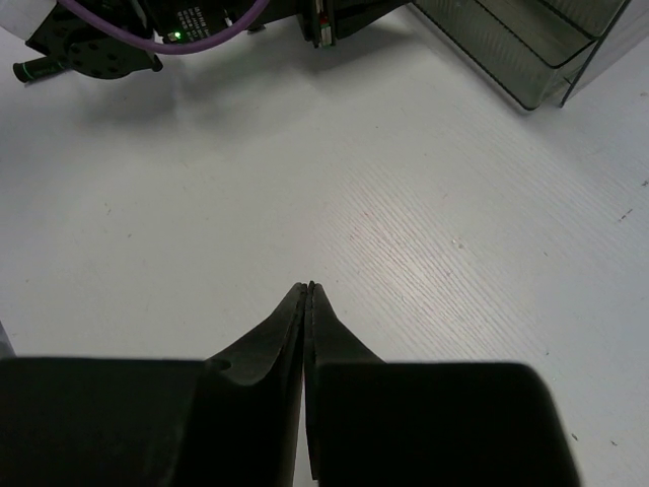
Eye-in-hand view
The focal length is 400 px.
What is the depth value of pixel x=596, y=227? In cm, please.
27.9
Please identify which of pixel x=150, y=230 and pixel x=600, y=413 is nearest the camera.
pixel x=600, y=413
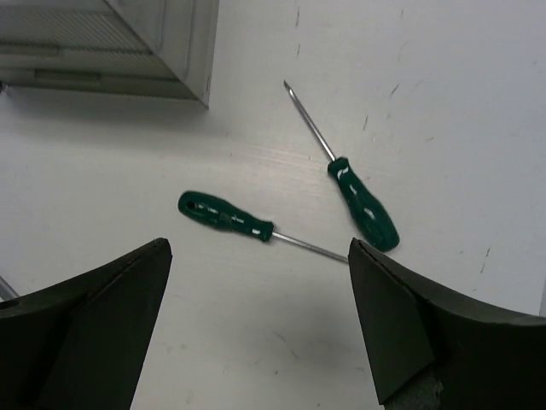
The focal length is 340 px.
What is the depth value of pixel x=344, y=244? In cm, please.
33.0
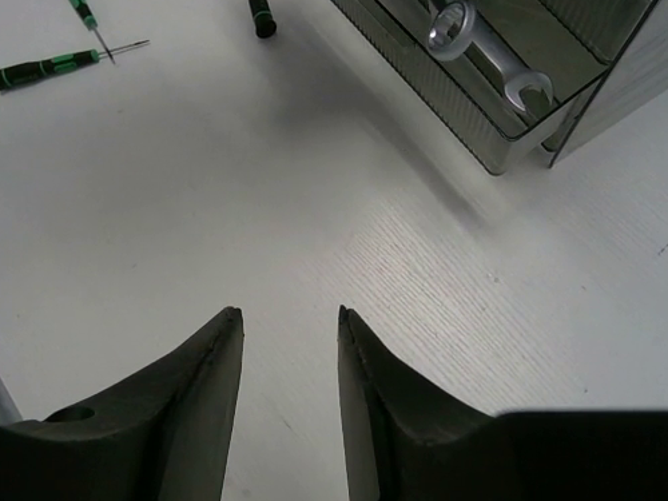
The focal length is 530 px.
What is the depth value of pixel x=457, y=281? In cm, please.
37.6
